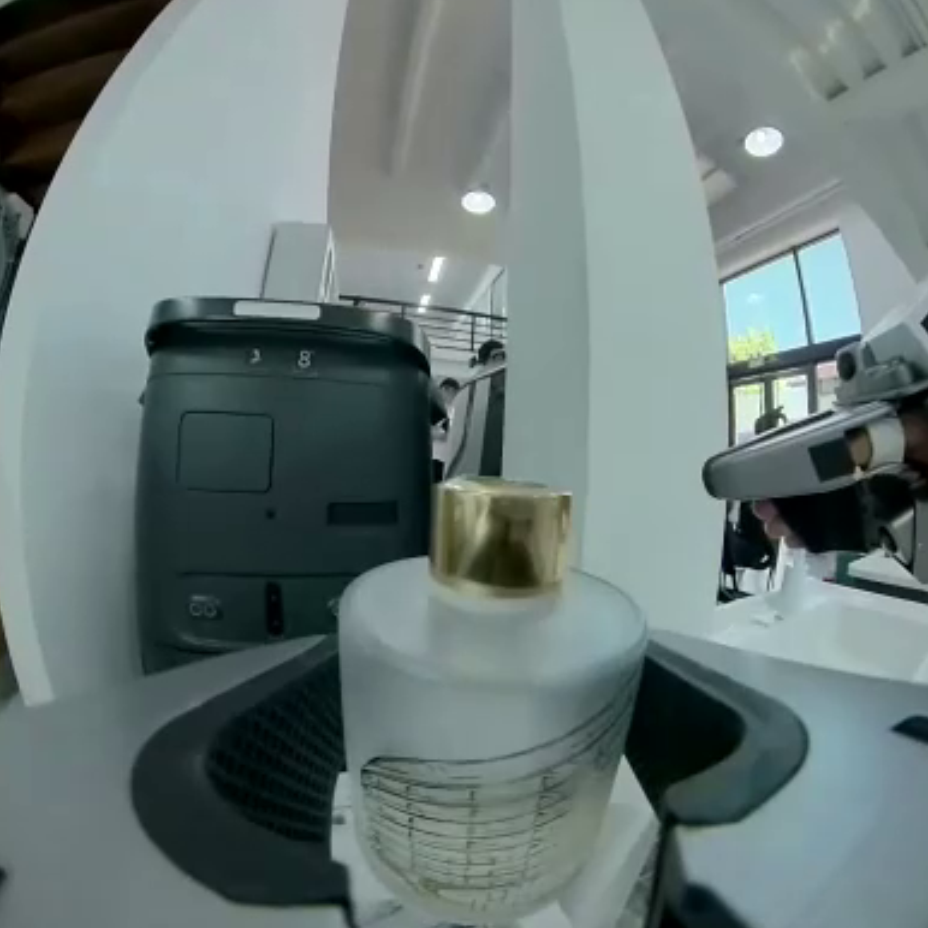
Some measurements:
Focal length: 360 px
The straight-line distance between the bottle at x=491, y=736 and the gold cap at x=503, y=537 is 5 cm.
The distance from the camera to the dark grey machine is 50 cm.
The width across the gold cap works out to 3 cm.
